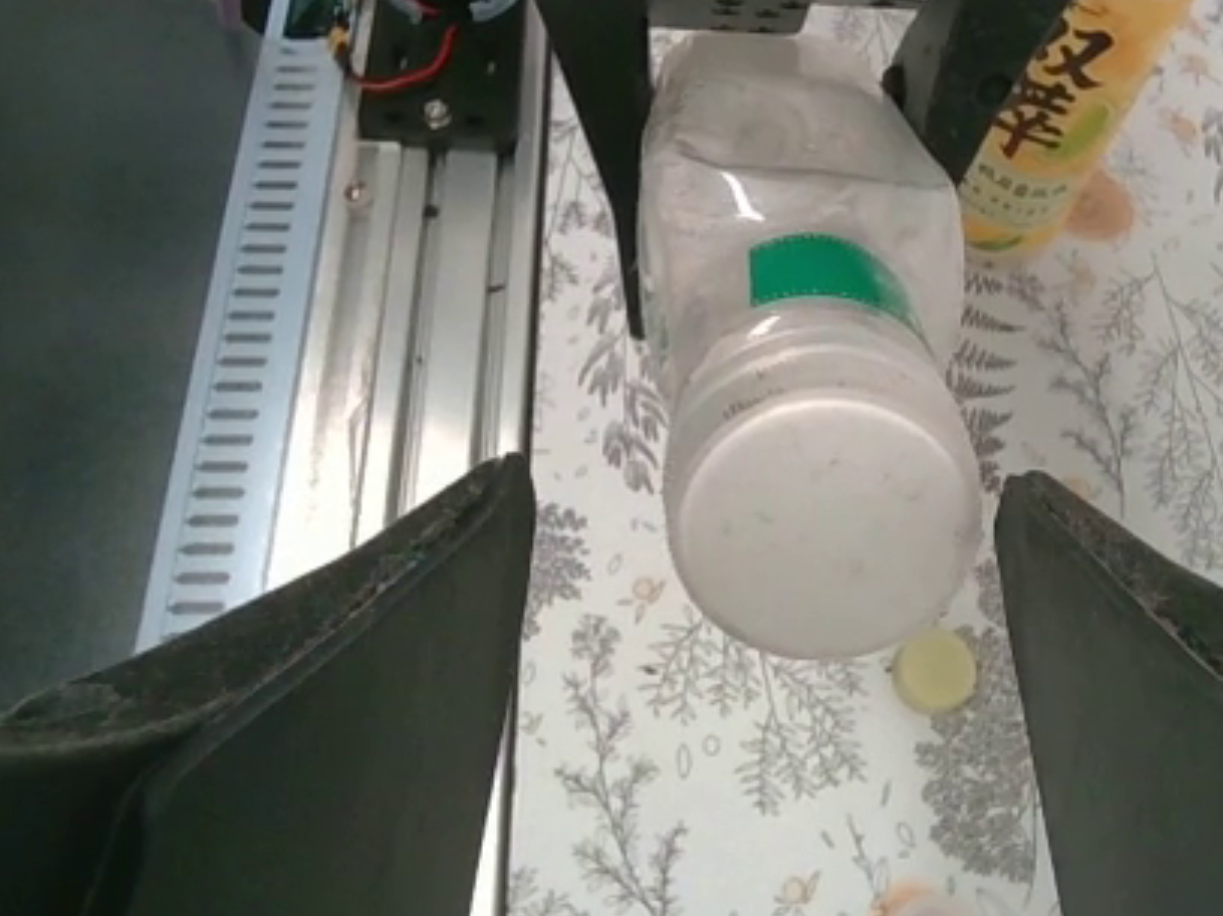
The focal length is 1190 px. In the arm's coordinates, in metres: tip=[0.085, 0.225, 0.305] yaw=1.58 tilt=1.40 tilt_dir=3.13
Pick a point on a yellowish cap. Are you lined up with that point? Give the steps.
Yellowish cap: pixel (935, 670)
Going straight down, the gripper lands at: (763, 494)
Error right in the picture: about 0.102 m
Error up in the picture: about 0.059 m (as if seen from straight overhead; perspective puts the point's pixel below the landing spot)
Picture right, in the arm's axes = (cos(yaw), sin(yaw)) = (cos(1.58), sin(1.58)) = (-0.009, 1.000)
Picture up, in the arm's axes = (-sin(yaw), cos(yaw)) = (-1.000, -0.009)
Move = error right * picture right + error up * picture up = 0.102 * (-0.009, 1.000) + 0.059 * (-1.000, -0.009) = (-0.060, 0.101) m
New position = tip + move = (0.085, 0.225) + (-0.060, 0.101) = (0.025, 0.326) m
Distance to move = sqrt((-0.060)^2 + 0.101^2) = 0.117 m
Lined up (within 0.02 m)? 0.117 >= 0.02, so no
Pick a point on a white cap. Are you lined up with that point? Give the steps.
White cap: pixel (820, 468)
Going straight down, the gripper lands at: (763, 494)
Error right in the picture: about 0.005 m
Error up in the picture: about -0.001 m
Picture right, in the arm's axes = (cos(yaw), sin(yaw)) = (cos(1.58), sin(1.58)) = (-0.009, 1.000)
Picture up, in the arm's axes = (-sin(yaw), cos(yaw)) = (-1.000, -0.009)
Move = error right * picture right + error up * picture up = 0.005 * (-0.009, 1.000) + (-0.001) * (-1.000, -0.009) = (0.001, 0.005) m
New position = tip + move = (0.085, 0.225) + (0.001, 0.005) = (0.086, 0.230) m
Distance to move = sqrt(0.001^2 + 0.005^2) = 0.005 m
Lined up (within 0.02 m)? 0.005 < 0.02, so yes
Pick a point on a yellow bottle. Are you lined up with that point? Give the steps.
Yellow bottle: pixel (1088, 73)
Going straight down, the gripper lands at: (763, 494)
Error right in the picture: about 0.135 m
Error up in the picture: about 0.240 m
Picture right, in the arm's axes = (cos(yaw), sin(yaw)) = (cos(1.58), sin(1.58)) = (-0.009, 1.000)
Picture up, in the arm's axes = (-sin(yaw), cos(yaw)) = (-1.000, -0.009)
Move = error right * picture right + error up * picture up = 0.135 * (-0.009, 1.000) + 0.240 * (-1.000, -0.009) = (-0.241, 0.133) m
New position = tip + move = (0.085, 0.225) + (-0.241, 0.133) = (-0.156, 0.358) m
Distance to move = sqrt((-0.241)^2 + 0.133^2) = 0.275 m
Lined up (within 0.02 m)? 0.275 >= 0.02, so no
